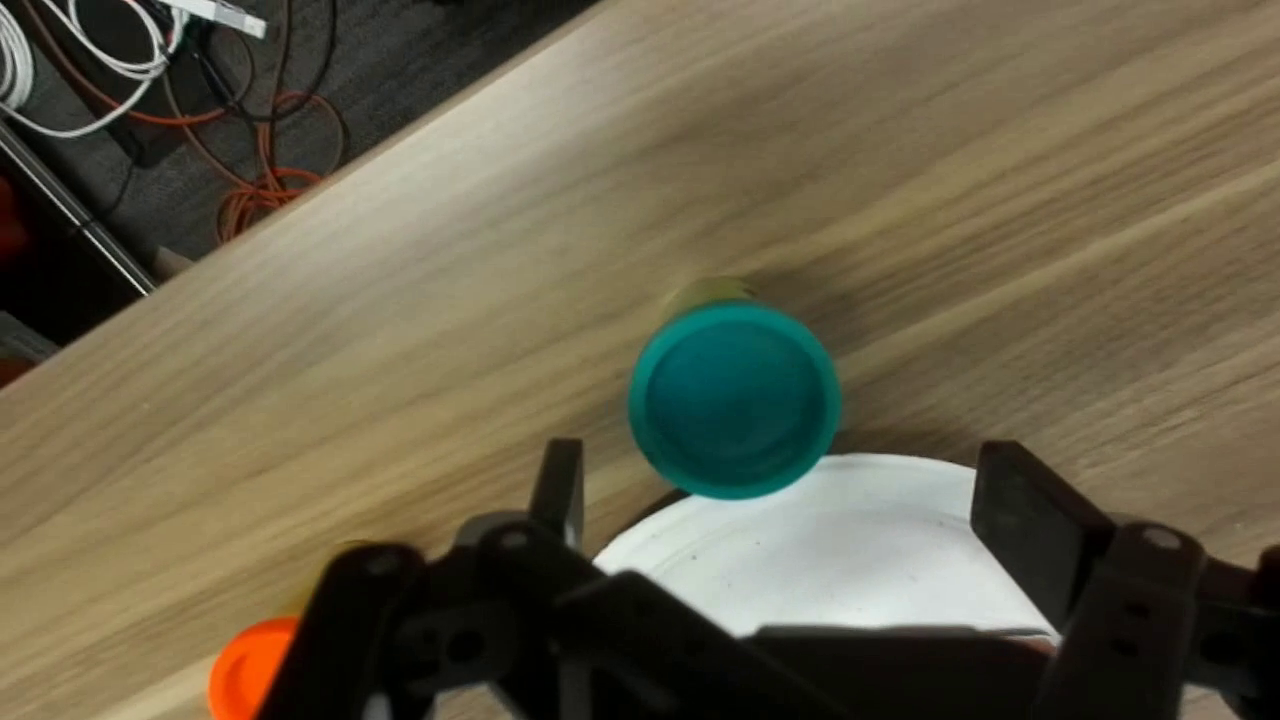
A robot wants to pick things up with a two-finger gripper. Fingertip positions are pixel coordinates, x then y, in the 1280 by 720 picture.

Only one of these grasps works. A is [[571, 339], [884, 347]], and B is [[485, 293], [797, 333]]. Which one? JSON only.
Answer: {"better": "A", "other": "finger_hits_object"}

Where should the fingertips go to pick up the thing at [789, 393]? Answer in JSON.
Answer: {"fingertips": [[596, 387], [858, 340]]}

